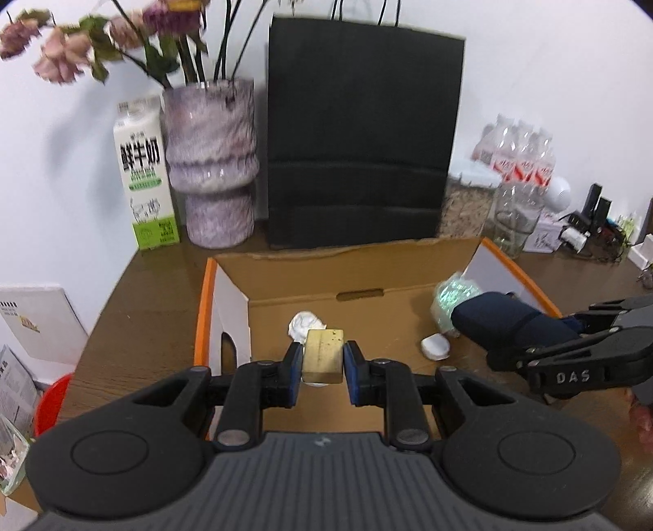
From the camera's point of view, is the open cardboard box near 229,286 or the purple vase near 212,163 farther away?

the purple vase

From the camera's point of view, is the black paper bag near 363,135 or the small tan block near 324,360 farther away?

the black paper bag

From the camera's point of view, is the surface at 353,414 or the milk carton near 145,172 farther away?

the milk carton near 145,172

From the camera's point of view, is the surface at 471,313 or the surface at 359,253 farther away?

the surface at 359,253

